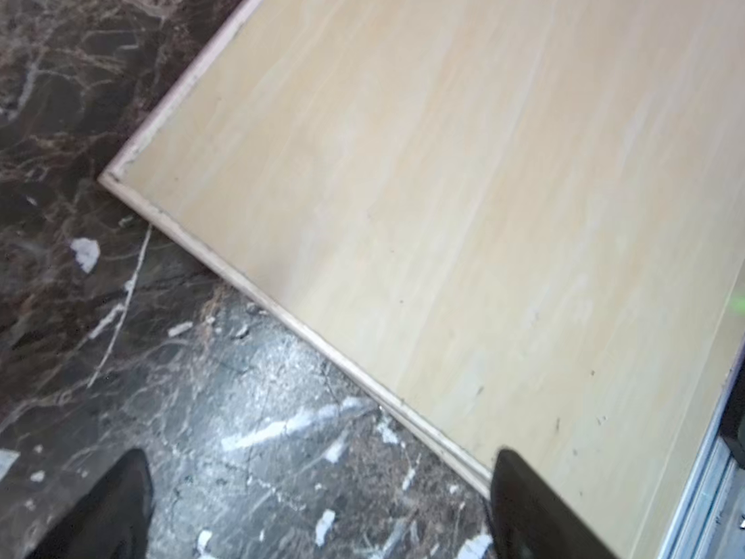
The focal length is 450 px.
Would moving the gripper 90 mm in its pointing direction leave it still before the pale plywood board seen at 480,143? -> Yes
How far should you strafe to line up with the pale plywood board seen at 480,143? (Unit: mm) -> Right 63 mm
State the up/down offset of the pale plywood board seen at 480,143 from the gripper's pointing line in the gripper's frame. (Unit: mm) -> Up 31 mm
